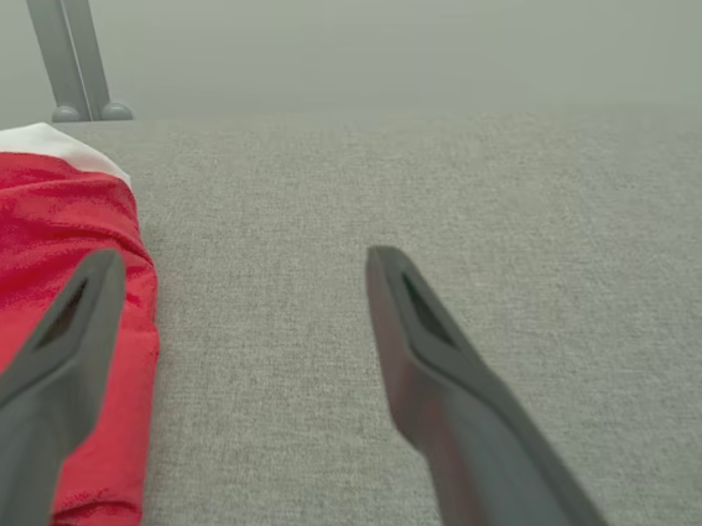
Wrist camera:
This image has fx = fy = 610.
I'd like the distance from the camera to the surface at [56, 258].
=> Depth: 8.9 inches.
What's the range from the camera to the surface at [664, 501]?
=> It's about 8.4 inches away.
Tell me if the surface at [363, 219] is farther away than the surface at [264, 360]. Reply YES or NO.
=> YES.
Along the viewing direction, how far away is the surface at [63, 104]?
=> Depth: 29.1 inches.
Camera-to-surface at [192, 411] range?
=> Maybe 8.7 inches.
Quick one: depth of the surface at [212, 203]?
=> About 12.7 inches.
